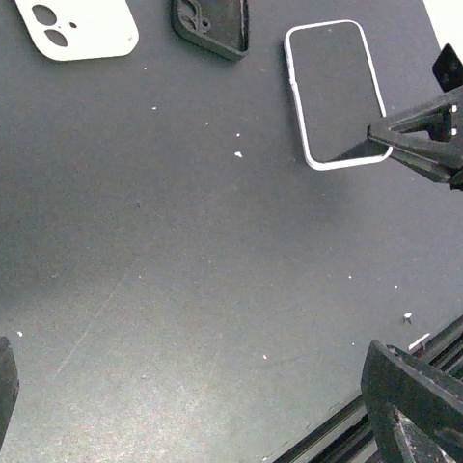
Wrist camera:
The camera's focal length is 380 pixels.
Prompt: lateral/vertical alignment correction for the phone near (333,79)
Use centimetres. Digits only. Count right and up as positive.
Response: [+13.2, +5.0]

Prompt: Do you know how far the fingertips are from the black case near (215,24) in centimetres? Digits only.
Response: 31.6

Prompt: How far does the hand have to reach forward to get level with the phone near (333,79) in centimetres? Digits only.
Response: 31.1

